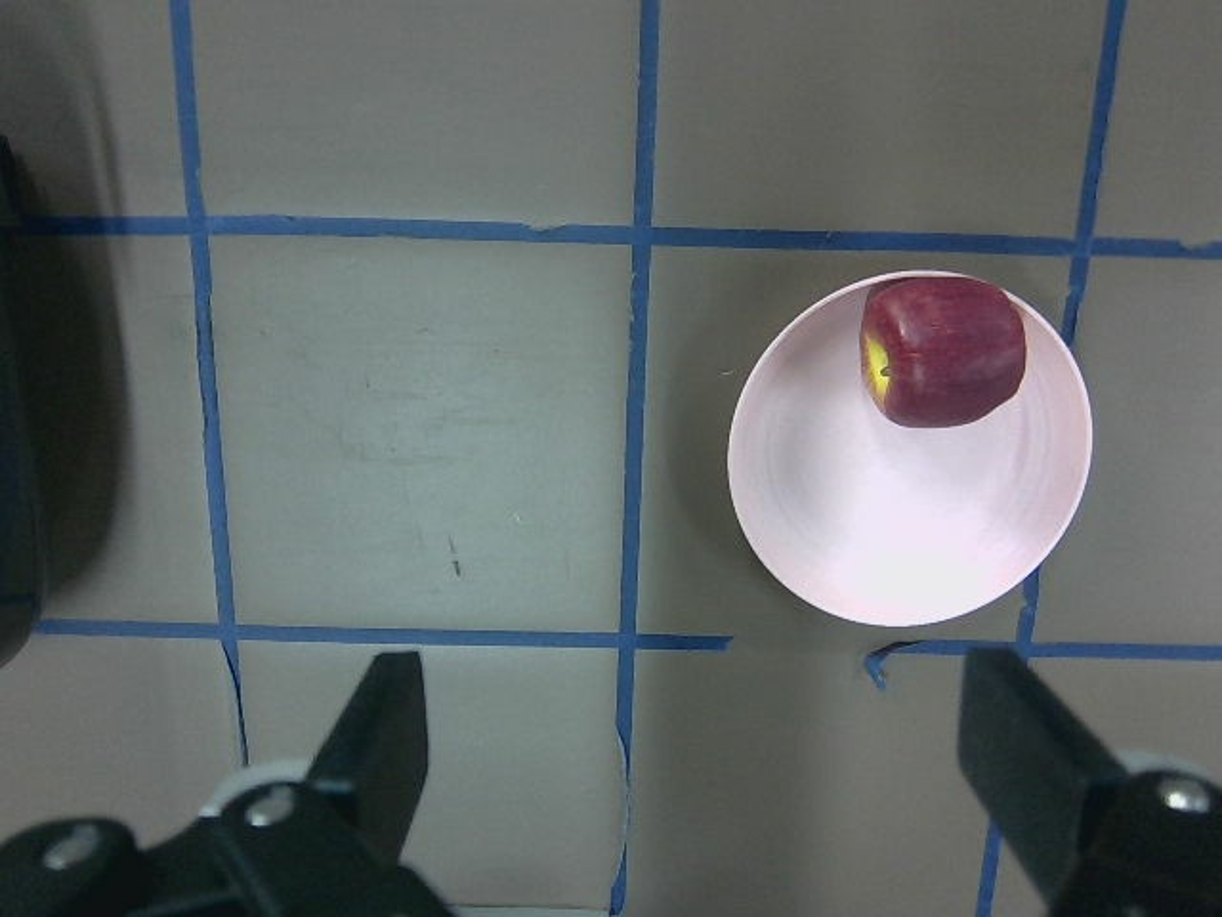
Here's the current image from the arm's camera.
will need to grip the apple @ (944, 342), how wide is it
7.7 cm

